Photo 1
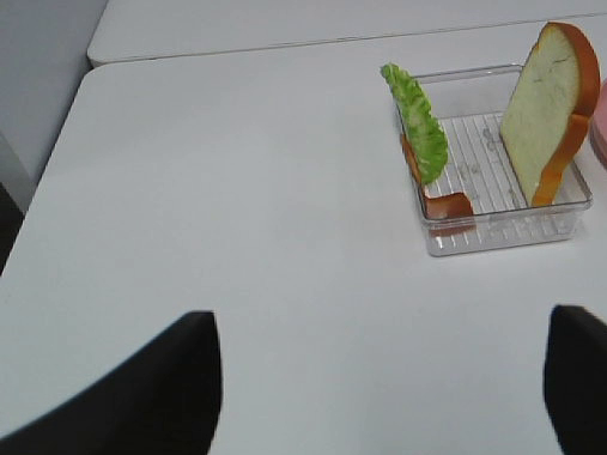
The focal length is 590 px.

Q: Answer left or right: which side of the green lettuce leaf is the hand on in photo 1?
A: left
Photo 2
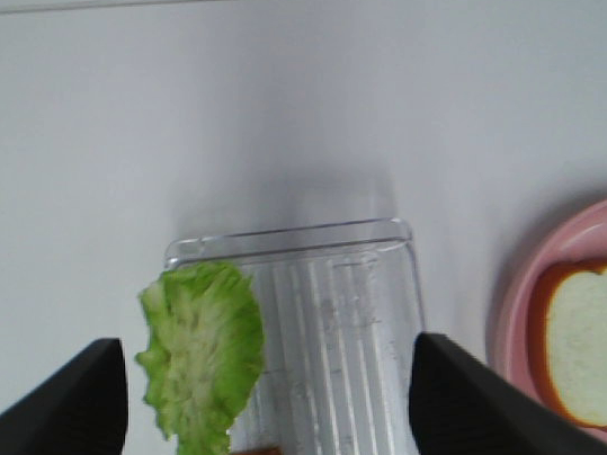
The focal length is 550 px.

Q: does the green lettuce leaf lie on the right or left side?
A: left
